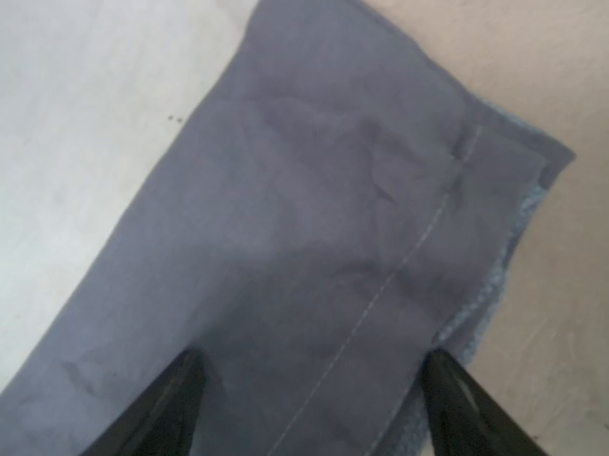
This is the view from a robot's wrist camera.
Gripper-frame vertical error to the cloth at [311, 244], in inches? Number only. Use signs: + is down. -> -1.2
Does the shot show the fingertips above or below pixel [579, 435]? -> above
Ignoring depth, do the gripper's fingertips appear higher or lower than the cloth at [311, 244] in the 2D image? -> lower
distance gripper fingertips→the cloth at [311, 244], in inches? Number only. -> 1.4
